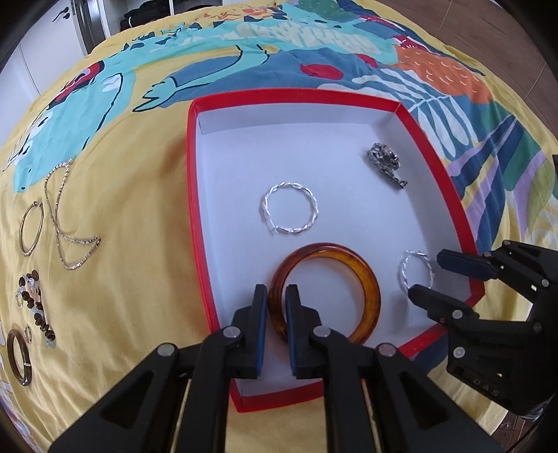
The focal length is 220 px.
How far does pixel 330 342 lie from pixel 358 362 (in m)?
0.014

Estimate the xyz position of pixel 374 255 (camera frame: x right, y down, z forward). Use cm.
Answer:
(7.3, 1.5, 14.7)

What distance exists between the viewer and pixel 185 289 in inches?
5.03

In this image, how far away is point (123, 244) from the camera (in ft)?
0.438

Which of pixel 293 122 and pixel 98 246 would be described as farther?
pixel 293 122

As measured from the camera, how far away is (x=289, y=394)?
3.48 inches

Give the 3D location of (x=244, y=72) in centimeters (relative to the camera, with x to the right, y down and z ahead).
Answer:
(-3.9, -20.5, 21.1)

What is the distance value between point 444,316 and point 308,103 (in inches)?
7.70

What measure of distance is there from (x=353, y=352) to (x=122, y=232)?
16.9 centimetres

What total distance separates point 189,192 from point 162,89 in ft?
0.689

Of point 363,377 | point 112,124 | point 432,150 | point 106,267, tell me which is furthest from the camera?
point 112,124

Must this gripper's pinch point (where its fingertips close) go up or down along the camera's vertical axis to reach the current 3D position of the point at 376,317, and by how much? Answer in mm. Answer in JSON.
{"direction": "down", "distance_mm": 20}

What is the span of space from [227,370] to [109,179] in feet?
0.628

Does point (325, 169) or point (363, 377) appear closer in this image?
point (363, 377)

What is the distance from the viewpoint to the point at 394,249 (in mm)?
150

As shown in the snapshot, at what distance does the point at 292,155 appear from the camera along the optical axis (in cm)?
16.9

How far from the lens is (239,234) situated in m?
0.143

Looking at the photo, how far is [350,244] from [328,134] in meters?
0.107

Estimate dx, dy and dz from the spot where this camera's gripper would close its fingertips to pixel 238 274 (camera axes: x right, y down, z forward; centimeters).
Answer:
(-2.4, -1.0, 0.3)

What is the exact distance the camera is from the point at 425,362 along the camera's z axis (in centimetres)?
11.6

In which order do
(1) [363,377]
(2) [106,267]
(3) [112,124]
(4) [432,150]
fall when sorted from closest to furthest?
(1) [363,377] → (2) [106,267] → (4) [432,150] → (3) [112,124]

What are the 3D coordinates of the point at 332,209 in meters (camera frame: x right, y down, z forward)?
(0.042, -0.019, 0.156)

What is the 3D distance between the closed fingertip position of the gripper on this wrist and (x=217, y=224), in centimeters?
5.9

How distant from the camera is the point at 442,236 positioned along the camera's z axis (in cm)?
15.5

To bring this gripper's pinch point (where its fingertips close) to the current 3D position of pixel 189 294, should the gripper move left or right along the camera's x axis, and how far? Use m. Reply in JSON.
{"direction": "left", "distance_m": 0.056}

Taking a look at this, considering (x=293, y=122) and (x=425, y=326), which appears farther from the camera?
(x=293, y=122)

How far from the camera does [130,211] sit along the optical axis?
142 millimetres
